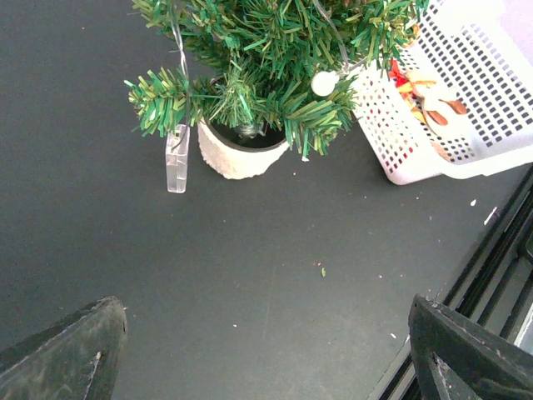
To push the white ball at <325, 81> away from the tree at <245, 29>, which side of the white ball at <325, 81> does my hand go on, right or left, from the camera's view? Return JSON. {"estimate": "left"}
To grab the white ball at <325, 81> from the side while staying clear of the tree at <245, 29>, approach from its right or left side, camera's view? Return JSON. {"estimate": "right"}
